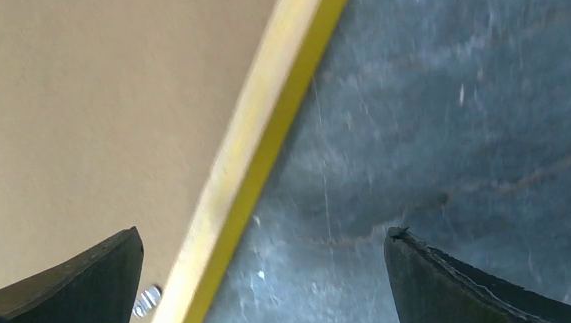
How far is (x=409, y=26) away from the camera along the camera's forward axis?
152mm

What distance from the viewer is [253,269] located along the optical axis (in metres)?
0.187

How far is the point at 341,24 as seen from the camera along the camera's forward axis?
0.533 ft

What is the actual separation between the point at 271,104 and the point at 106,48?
0.104 meters

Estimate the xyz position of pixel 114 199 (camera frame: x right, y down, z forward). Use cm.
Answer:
(-8.9, 2.0, 22.1)

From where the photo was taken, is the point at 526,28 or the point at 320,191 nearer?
the point at 526,28

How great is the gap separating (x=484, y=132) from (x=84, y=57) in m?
0.193

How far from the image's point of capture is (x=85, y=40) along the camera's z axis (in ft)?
0.734

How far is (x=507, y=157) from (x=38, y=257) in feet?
0.838

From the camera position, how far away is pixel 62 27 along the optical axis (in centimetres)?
23.1

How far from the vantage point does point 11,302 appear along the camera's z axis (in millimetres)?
80

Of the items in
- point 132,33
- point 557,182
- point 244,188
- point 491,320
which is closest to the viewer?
point 491,320

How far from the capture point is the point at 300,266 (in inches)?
6.94

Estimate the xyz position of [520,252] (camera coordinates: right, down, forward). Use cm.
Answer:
(7.6, 3.0, 14.1)

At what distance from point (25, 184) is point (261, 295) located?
17.0 cm

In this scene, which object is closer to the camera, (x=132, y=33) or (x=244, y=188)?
(x=244, y=188)

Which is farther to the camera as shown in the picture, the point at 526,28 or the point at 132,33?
the point at 132,33

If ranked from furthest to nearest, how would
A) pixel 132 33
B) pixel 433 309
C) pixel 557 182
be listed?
1. pixel 132 33
2. pixel 557 182
3. pixel 433 309

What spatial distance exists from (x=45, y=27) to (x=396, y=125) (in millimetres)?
199

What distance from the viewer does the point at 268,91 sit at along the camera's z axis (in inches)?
6.64

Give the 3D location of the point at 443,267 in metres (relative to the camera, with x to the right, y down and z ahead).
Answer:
(0.038, 0.026, 0.105)

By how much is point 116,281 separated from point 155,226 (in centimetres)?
9.1

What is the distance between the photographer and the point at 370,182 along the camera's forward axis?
6.35 inches
